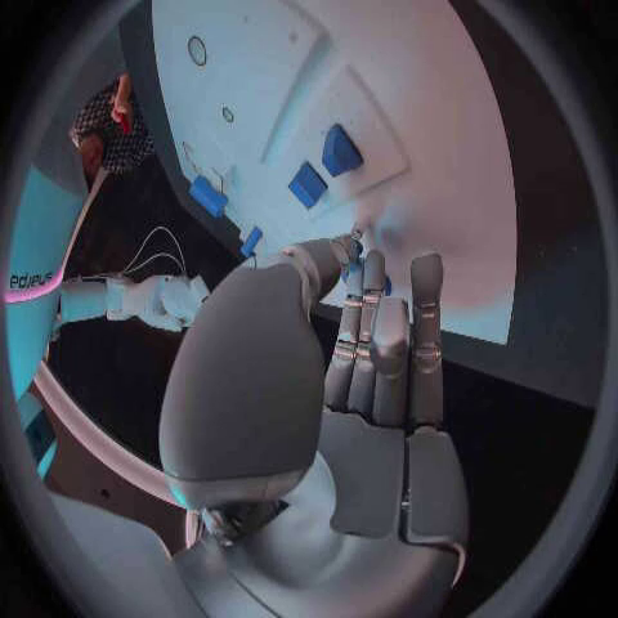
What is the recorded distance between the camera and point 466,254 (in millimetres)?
92

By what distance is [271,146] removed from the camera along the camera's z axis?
118 millimetres

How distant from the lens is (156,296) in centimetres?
33.6

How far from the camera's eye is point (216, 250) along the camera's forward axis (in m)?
0.659

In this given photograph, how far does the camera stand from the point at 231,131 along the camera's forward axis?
11.8 centimetres

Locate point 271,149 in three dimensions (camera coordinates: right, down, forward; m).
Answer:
(-0.034, -0.107, 0.121)

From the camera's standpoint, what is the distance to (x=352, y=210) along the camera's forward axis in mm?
134

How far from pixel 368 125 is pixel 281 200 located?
12.3 cm

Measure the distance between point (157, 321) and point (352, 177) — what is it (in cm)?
51.0

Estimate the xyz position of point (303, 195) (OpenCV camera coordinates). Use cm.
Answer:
(-0.6, -6.5, 11.4)

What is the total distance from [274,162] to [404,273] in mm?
145

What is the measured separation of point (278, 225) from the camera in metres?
0.227

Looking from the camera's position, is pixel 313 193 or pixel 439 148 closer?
pixel 439 148

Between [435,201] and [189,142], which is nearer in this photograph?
[435,201]

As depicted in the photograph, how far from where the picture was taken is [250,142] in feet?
0.393

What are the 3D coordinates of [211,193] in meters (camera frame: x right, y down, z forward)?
(-0.162, -0.151, 0.234)

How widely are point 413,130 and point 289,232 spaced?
0.597 feet

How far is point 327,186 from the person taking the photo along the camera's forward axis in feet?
0.384

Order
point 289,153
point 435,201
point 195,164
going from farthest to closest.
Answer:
point 195,164 > point 289,153 > point 435,201

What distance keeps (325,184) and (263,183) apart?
0.289 ft

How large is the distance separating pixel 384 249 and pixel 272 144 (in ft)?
0.395

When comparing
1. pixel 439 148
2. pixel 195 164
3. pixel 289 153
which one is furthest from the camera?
pixel 195 164
